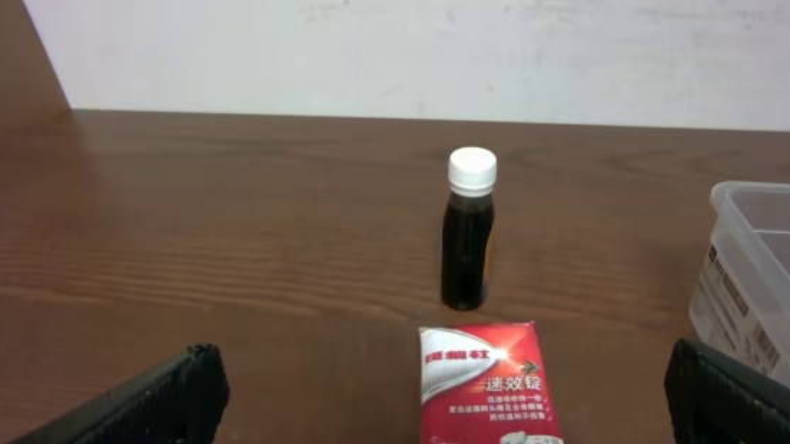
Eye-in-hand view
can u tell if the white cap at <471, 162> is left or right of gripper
right
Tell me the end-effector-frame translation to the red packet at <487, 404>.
right by 2.6 centimetres, down by 12.1 centimetres, forward by 9.2 centimetres
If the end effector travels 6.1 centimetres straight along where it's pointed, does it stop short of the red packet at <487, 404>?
yes
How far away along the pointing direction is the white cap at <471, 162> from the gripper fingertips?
approx. 19.3 centimetres
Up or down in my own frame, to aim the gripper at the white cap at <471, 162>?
down
